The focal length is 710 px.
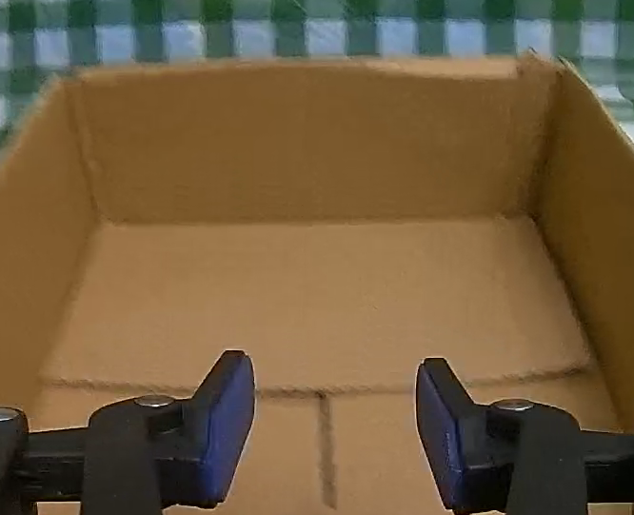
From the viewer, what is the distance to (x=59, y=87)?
35.5 centimetres

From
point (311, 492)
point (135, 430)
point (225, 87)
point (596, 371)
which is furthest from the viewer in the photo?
point (225, 87)

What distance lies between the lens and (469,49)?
1.916 feet

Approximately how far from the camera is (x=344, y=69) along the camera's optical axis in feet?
1.204

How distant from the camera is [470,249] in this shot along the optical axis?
0.398 m

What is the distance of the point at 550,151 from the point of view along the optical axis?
0.384m

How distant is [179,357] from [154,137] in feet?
0.425

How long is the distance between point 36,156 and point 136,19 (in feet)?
0.977

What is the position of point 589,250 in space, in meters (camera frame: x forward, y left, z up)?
(0.337, -0.136, 0.002)

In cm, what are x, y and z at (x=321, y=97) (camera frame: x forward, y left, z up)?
(37.7, -0.2, 8.6)

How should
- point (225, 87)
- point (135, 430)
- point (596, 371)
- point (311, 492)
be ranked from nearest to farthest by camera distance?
point (135, 430) < point (311, 492) < point (596, 371) < point (225, 87)

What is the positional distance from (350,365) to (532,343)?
8.9 cm

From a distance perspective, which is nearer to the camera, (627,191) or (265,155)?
(627,191)

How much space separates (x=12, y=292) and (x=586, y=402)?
0.858 ft

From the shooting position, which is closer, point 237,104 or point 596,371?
point 596,371

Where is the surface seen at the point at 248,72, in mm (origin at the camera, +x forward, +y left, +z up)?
(369, 37, 98)

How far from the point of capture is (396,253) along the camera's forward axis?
400mm

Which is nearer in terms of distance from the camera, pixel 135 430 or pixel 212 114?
pixel 135 430

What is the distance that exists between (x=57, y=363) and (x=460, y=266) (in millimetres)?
219

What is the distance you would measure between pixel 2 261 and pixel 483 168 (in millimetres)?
263

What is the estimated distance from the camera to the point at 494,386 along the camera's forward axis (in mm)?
317

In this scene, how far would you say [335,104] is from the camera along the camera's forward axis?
379mm

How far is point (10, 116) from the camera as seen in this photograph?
58.4 centimetres
